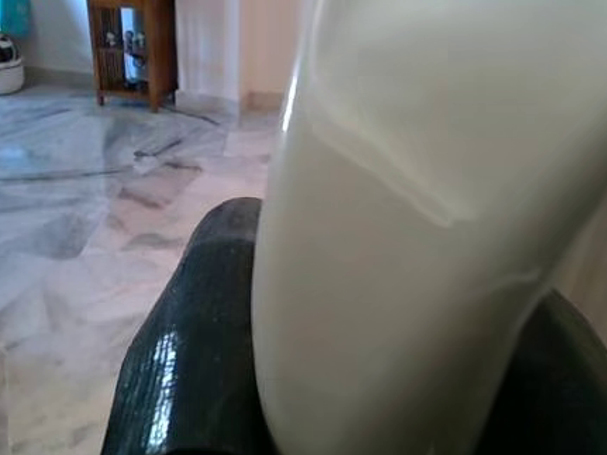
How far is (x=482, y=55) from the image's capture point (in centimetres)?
6.1

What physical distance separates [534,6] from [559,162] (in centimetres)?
1.6

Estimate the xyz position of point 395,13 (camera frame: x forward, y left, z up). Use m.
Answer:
(0.065, -0.010, 0.024)

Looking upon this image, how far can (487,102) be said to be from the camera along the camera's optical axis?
0.062 m

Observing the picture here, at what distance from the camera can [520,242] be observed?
0.208ft

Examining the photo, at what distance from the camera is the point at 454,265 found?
65 millimetres

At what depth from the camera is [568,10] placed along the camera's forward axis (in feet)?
0.189

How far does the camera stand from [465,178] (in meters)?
0.064

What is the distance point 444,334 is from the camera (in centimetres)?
6.9

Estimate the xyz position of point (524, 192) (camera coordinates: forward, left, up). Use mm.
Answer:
(61, -23, 4)

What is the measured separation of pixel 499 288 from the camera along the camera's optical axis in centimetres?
6.6

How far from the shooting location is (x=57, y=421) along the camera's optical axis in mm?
998

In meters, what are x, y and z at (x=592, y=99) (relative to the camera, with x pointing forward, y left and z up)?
(0.058, -0.028, 0.013)
